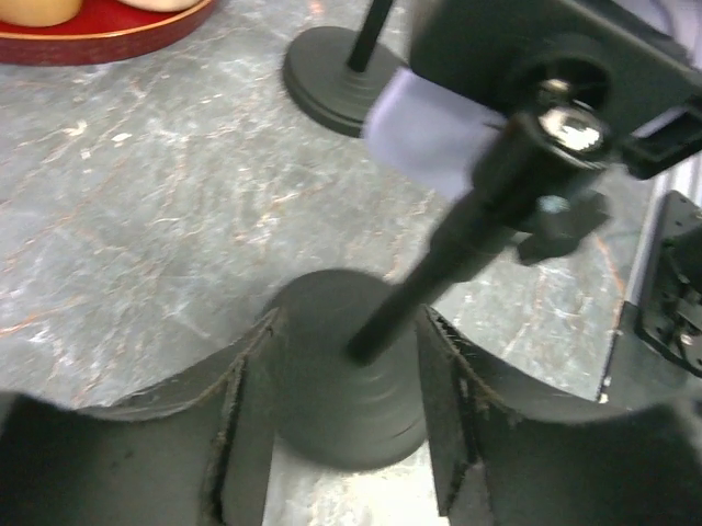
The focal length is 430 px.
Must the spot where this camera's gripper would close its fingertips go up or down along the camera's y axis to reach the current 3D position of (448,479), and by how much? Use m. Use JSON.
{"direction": "down", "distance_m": 0.031}

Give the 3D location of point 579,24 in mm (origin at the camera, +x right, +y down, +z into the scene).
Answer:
(52, -56, 99)

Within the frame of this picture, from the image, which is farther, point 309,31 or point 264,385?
point 309,31

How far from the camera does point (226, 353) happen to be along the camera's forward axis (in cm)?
10.2

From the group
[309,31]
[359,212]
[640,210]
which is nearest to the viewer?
[359,212]

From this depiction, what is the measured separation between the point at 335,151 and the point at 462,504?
26.9cm

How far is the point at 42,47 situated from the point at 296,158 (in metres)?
0.162

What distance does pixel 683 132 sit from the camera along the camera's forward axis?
12.6 centimetres

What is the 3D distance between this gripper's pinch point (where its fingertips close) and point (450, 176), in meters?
0.063

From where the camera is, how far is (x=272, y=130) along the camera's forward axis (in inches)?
12.09

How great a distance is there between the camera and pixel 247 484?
0.303 feet

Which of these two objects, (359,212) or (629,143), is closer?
(629,143)

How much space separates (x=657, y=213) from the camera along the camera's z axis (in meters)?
0.421

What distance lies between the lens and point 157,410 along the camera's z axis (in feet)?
0.218

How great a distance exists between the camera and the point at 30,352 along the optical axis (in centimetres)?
19.8

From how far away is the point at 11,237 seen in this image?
0.713 ft

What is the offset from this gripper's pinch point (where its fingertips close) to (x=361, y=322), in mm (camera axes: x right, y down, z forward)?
(4, 14, 93)

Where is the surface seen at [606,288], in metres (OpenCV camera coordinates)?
(0.203, 0.020, 0.348)

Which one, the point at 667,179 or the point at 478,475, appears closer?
the point at 478,475

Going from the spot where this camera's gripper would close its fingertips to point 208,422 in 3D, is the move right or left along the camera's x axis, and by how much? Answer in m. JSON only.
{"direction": "left", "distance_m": 0.022}

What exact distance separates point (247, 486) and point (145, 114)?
26.2 cm

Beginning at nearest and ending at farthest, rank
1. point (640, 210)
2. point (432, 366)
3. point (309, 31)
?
1. point (432, 366)
2. point (309, 31)
3. point (640, 210)

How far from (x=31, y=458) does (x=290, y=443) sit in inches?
7.52

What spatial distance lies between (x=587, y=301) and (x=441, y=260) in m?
0.246

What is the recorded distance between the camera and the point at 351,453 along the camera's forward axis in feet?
0.712

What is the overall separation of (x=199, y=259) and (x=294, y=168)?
95mm

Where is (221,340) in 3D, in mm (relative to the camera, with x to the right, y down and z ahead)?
(-73, 40, 229)
